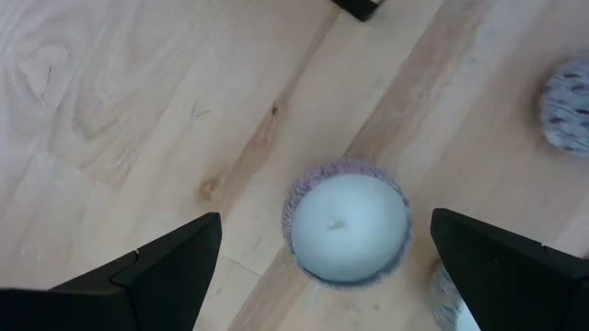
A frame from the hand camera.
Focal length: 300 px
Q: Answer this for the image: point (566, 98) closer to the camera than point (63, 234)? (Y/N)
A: Y
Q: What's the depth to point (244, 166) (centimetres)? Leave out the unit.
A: 16.7
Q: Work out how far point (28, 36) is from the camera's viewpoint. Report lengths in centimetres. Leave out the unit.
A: 15.0
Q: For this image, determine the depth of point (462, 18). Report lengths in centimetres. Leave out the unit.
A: 15.5
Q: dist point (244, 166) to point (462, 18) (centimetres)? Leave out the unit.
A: 14.1
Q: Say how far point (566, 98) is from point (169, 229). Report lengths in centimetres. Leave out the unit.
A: 21.8
